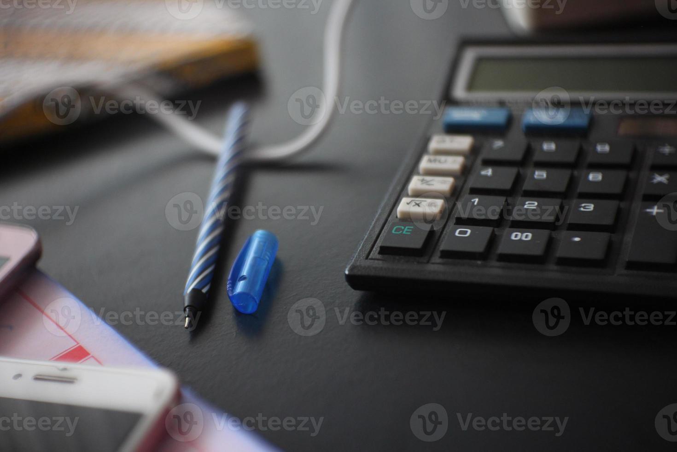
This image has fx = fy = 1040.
gripper opening for the blue pen cap (centimetres): 1.3
the striped blue pen est. width (centimetres): 0.7
the calculator number key located at (466,242) length estimate (centimetres): 1.8
the blue calculator key located at (556,121) longest dimension (centimetres): 2.6
the striped blue pen observed depth (centimetres): 39.0
straight-line distance the striped blue pen located at (216,216) to the calculator number key located at (466,242) (centimetres): 10.4
